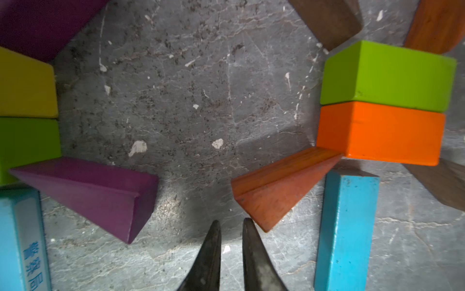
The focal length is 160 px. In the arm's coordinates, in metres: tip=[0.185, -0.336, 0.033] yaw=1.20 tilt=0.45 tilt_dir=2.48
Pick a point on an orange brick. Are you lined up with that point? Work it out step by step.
Orange brick: pixel (367, 130)
Spot straight below the gripper: (228, 213)
Gap right in the image ≈ 0.073 m
Gap up in the image ≈ 0.054 m
Image right, in the arm's axes = (cos(yaw), sin(yaw)) = (cos(1.20), sin(1.20)) = (0.362, 0.932)
Image up, in the arm's axes = (-sin(yaw), cos(yaw)) = (-0.932, 0.362)
Move = gap right × image right + gap up × image up = 0.073 × (0.362, 0.932) + 0.054 × (-0.932, 0.362) = (-0.024, 0.088) m
Goal = tip + move = (0.185, -0.336) + (-0.024, 0.088) = (0.161, -0.248) m
Distance to move = √((-0.024)² + 0.088²) = 0.091 m
Lined up (within 0.02 m)? 0.091 ≥ 0.02, so no
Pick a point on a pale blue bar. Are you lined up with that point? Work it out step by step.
Pale blue bar: pixel (352, 186)
Spot straight below the gripper: (228, 213)
Gap right in the image ≈ 0.081 m
Gap up in the image ≈ 0.020 m
Image right, in the arm's axes = (cos(yaw), sin(yaw)) = (cos(1.20), sin(1.20)) = (0.362, 0.932)
Image up, in the arm's axes = (-sin(yaw), cos(yaw)) = (-0.932, 0.362)
Move = gap right × image right + gap up × image up = 0.081 × (0.362, 0.932) + 0.020 × (-0.932, 0.362) = (0.011, 0.083) m
Goal = tip + move = (0.185, -0.336) + (0.011, 0.083) = (0.196, -0.253) m
Distance to move = √(0.011² + 0.083²) = 0.084 m
Lined up (within 0.02 m)? 0.084 ≥ 0.02, so no
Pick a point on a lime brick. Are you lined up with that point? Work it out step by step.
Lime brick: pixel (373, 73)
Spot straight below the gripper: (228, 213)
Gap right in the image ≈ 0.076 m
Gap up in the image ≈ 0.083 m
Image right, in the arm's axes = (cos(yaw), sin(yaw)) = (cos(1.20), sin(1.20)) = (0.362, 0.932)
Image up, in the arm's axes = (-sin(yaw), cos(yaw)) = (-0.932, 0.362)
Move = gap right × image right + gap up × image up = 0.076 × (0.362, 0.932) + 0.083 × (-0.932, 0.362) = (-0.050, 0.101) m
Goal = tip + move = (0.185, -0.336) + (-0.050, 0.101) = (0.135, -0.235) m
Distance to move = √((-0.050)² + 0.101²) = 0.113 m
Lined up (within 0.02 m)? 0.113 ≥ 0.02, so no
